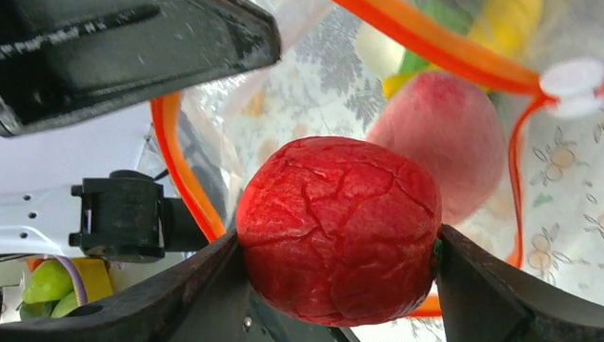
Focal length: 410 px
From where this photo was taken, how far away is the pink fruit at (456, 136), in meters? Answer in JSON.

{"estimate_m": 0.166}

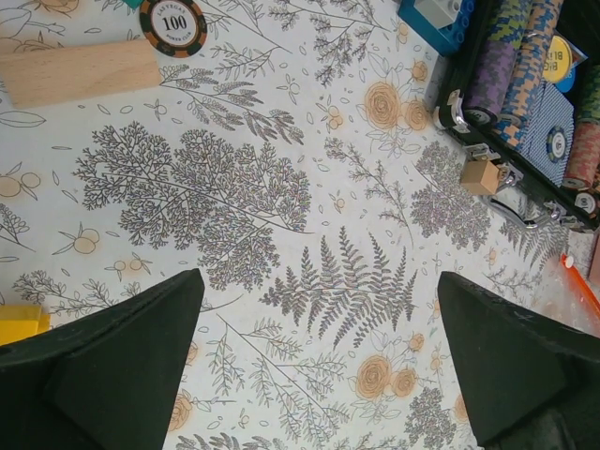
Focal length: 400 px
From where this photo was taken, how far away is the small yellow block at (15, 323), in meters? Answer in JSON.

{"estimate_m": 0.203}

